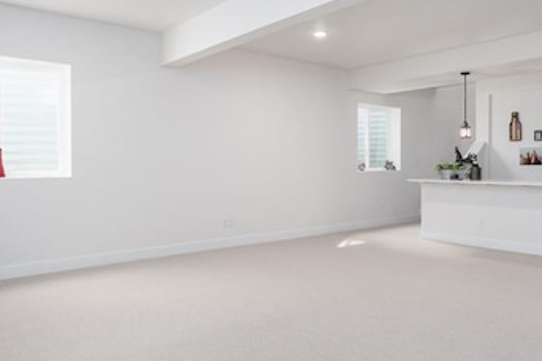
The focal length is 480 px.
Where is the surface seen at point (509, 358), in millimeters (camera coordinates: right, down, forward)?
(1365, 1018, 2628)

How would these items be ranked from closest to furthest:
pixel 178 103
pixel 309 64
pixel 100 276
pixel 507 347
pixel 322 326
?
pixel 507 347 < pixel 322 326 < pixel 100 276 < pixel 178 103 < pixel 309 64

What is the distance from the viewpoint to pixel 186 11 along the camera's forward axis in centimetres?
493

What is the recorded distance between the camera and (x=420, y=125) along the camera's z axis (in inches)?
349

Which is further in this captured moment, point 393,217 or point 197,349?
point 393,217

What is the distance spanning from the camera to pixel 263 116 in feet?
22.0

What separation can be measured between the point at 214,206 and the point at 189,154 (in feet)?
2.45

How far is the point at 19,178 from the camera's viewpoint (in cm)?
506

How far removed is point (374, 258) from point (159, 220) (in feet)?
8.37

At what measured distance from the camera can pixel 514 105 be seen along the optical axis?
300 inches

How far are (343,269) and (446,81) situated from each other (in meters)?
3.68

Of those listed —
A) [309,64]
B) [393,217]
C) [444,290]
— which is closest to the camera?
[444,290]

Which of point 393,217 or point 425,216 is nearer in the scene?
point 425,216

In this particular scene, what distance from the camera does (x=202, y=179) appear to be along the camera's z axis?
6162 millimetres

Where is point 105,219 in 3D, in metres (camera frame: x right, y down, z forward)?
(-1.76, 0.41, 5.50)

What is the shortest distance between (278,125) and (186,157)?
1.50 metres

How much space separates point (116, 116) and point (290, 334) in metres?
3.43

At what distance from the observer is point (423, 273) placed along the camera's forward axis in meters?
4.68

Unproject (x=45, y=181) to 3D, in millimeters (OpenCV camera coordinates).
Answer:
(-2225, 1, 5149)

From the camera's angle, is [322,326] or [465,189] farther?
[465,189]

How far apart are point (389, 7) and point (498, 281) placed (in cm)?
279

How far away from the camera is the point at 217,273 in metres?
4.93

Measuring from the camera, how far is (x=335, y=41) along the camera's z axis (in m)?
5.88
